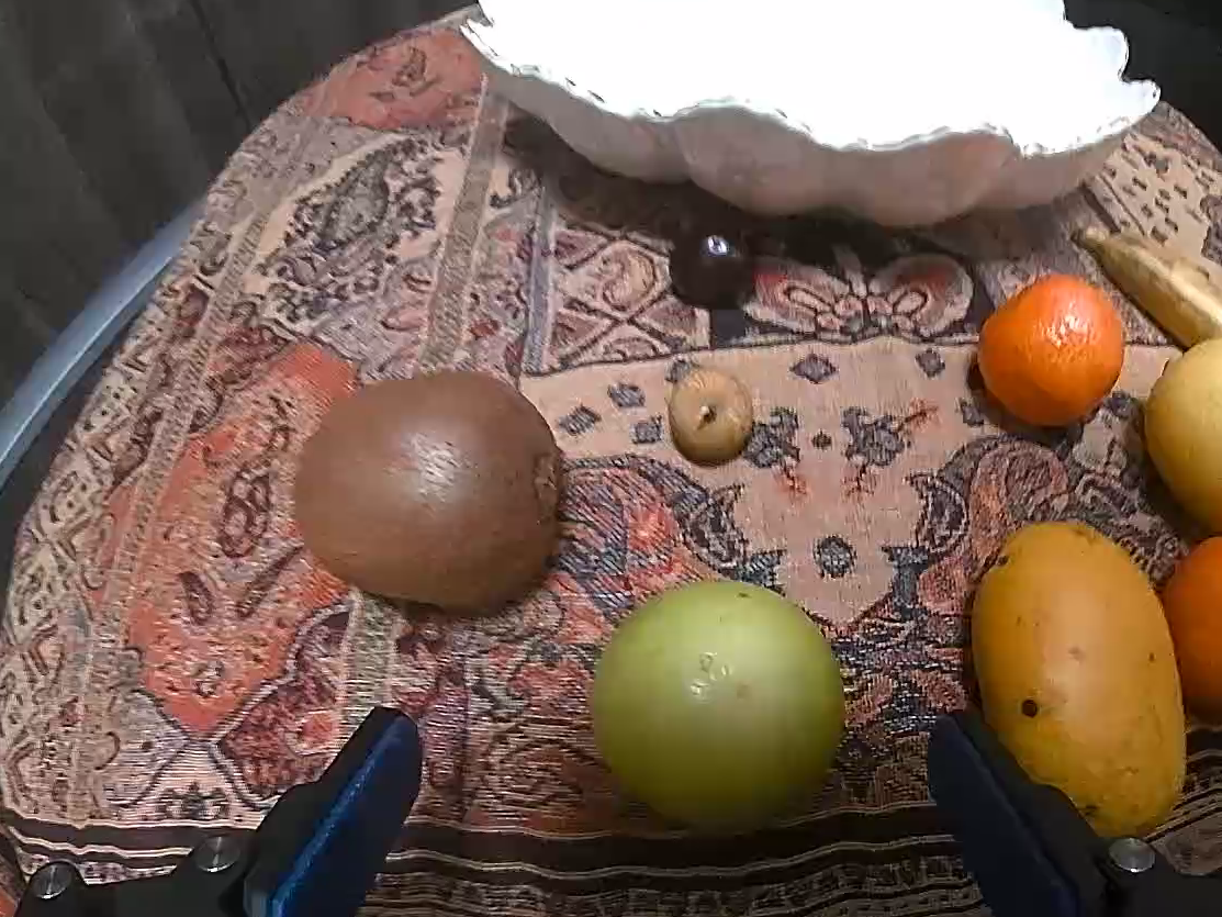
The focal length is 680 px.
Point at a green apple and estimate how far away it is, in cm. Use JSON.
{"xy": [716, 703], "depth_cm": 10.9}
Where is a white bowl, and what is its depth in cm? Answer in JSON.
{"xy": [903, 163], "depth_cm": 15.8}
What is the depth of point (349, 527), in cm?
12.7
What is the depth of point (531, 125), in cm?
26.1
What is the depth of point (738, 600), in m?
0.119
